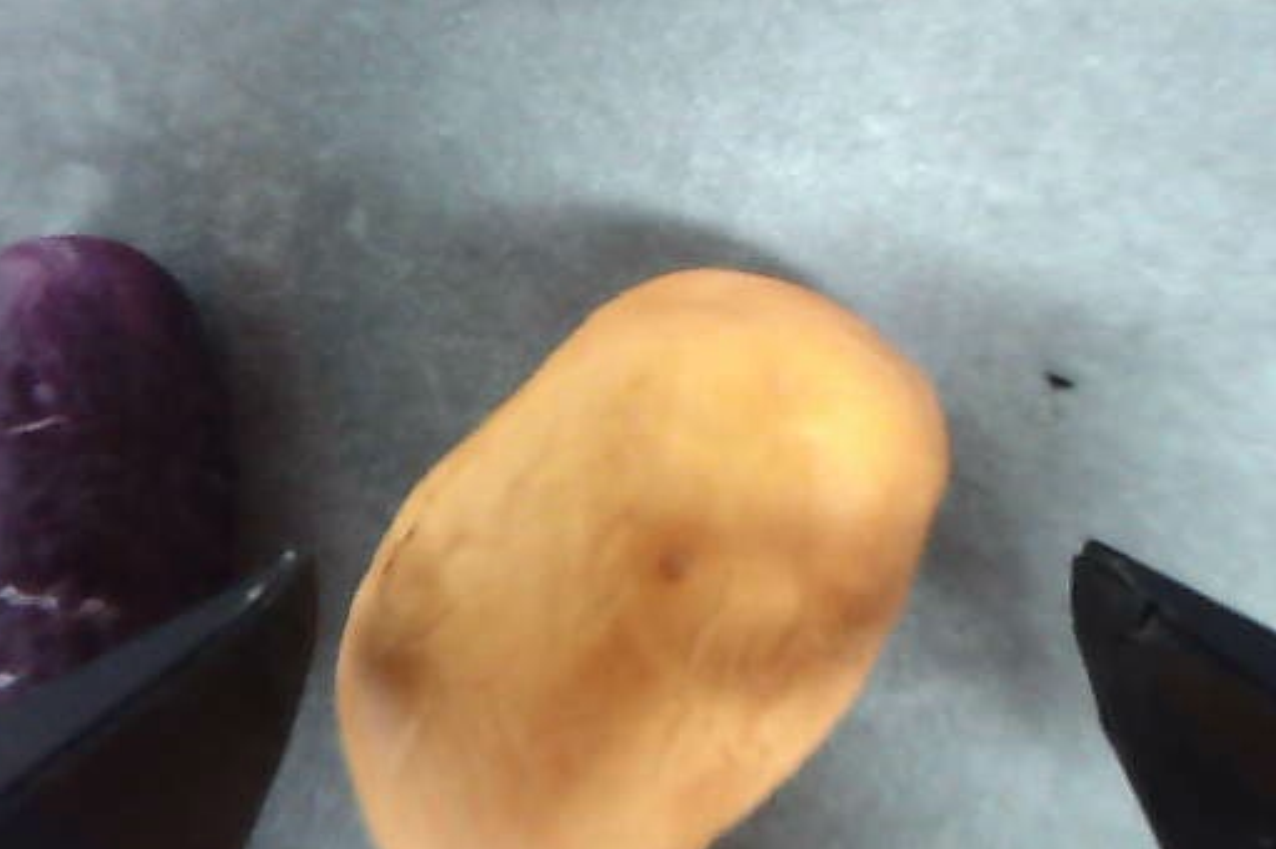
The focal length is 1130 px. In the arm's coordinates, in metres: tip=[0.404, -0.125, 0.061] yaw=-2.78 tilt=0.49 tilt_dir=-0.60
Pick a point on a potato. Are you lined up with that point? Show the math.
Potato: pixel (642, 593)
Spot straight below the gripper: (697, 585)
Gap right in the picture ≈ -0.003 m
Gap up in the picture ≈ 0.001 m
Picture right, in the arm's axes = (cos(yaw), sin(yaw)) = (cos(-2.78), sin(-2.78)) = (-0.935, -0.354)
Picture up, in the arm's axes = (-sin(yaw), cos(yaw)) = (0.354, -0.935)
Move = gap right × picture right + gap up × picture up = -0.003 × (-0.935, -0.354) + 0.001 × (0.354, -0.935) = (0.003, 0.000) m
New position = tip + move = (0.404, -0.125) + (0.003, 0.000) = (0.407, -0.125) m
Length of the move = √(0.003² + 0.000²) = 0.003 m
Lined up (within 0.02 m)? 0.003 < 0.02, so yes
